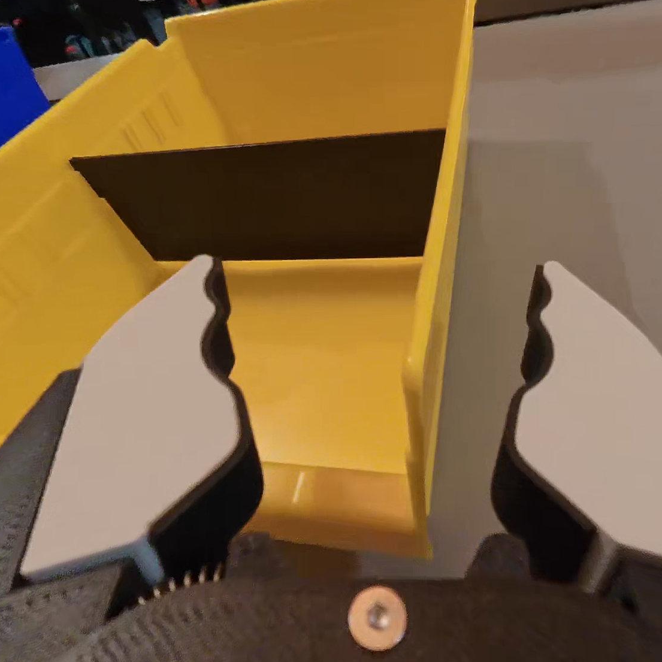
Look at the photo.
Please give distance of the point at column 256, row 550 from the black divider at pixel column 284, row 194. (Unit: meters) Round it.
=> 0.21
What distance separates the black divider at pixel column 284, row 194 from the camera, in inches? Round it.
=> 10
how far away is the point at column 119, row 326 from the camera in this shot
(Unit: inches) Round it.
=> 4
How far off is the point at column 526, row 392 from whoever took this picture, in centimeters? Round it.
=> 9
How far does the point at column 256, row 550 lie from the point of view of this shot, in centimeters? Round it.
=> 6
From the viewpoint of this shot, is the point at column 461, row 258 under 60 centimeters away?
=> Yes
